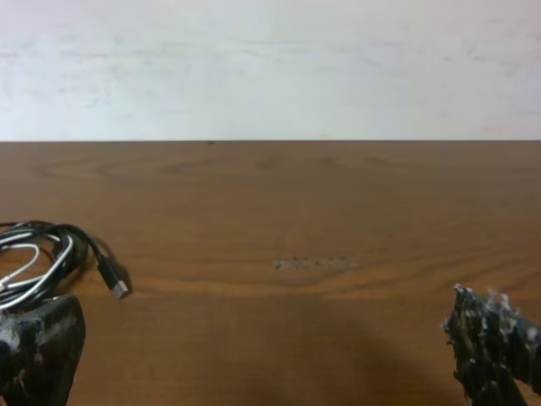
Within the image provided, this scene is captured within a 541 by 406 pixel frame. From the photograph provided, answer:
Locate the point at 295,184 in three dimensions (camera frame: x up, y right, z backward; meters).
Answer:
(0.025, 0.033, -0.490)

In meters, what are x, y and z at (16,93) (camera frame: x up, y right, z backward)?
(0.176, -0.408, -0.568)

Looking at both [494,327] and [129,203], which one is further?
[129,203]

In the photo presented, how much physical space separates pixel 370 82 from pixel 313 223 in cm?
27.9

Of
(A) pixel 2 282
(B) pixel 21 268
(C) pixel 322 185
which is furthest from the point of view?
(C) pixel 322 185

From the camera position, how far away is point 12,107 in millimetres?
580

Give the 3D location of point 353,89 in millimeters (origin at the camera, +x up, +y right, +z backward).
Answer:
(177, 129, -573)

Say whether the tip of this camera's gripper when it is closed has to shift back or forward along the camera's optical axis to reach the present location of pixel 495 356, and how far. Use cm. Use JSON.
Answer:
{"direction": "back", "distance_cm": 2.0}

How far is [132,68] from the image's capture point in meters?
0.550

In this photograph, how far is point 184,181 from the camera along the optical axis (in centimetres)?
49.8

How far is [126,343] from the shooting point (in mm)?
282

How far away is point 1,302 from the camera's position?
11.58 inches

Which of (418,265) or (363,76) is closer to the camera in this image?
(418,265)

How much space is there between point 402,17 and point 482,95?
18.3 cm

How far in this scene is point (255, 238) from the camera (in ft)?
1.289

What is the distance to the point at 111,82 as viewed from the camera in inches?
22.14

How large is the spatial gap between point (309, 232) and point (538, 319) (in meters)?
0.212

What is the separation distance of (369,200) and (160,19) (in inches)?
15.20

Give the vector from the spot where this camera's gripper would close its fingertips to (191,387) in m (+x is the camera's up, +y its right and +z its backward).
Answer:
(-0.094, -0.052, -0.158)

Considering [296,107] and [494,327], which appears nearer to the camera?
[494,327]

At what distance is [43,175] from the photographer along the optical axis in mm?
513

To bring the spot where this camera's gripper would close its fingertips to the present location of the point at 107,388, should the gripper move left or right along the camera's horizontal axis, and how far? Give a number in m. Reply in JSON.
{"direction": "left", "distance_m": 0.111}

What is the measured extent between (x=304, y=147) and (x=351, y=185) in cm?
13.3

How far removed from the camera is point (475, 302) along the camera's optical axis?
8.4 cm

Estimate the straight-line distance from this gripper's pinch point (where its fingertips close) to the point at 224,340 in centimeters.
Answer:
20.8

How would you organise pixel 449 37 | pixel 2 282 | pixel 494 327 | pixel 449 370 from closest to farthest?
pixel 494 327, pixel 449 370, pixel 2 282, pixel 449 37

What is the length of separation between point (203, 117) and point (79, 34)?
0.705 feet
